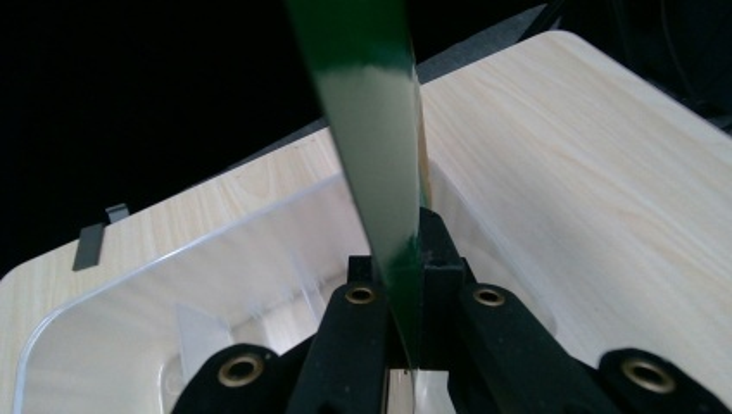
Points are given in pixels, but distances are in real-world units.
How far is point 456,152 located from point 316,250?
0.157 m

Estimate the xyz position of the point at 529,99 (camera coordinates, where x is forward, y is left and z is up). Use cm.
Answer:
(34.9, -15.3, 10.1)

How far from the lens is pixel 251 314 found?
10.71 inches

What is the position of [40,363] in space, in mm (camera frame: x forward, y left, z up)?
(189, 164, -79)

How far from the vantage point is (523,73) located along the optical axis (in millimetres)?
369

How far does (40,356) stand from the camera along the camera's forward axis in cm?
19.0

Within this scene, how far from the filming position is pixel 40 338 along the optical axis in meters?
0.191

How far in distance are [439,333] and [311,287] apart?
21.1cm

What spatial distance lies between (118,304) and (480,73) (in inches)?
14.20

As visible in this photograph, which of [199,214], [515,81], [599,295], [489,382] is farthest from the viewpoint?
[515,81]

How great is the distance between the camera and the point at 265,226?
8.57 inches

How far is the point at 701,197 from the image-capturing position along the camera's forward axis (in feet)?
0.893

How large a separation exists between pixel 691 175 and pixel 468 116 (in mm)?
176

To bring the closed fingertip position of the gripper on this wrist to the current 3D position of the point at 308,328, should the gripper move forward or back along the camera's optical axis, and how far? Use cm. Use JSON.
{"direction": "forward", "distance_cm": 15.3}

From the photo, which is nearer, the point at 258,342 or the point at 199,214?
the point at 258,342

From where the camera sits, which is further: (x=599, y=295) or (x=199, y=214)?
(x=199, y=214)

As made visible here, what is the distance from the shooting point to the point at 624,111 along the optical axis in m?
0.324

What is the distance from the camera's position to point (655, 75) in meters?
1.115

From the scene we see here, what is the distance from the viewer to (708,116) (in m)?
1.070

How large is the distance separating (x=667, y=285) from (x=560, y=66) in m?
0.225

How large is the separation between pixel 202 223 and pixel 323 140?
0.438 feet

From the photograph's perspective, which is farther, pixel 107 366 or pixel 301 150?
pixel 301 150

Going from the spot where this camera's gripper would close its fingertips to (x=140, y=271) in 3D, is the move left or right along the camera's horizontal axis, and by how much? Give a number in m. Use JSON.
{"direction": "left", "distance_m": 0.131}

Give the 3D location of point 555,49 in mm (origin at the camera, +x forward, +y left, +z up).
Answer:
(380, -193, 161)

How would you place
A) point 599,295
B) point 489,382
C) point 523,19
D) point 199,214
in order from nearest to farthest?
point 489,382, point 599,295, point 199,214, point 523,19

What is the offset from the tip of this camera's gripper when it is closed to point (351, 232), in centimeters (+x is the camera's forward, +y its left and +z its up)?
(14.1, 1.8, -1.0)

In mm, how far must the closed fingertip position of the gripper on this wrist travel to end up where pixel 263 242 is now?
134
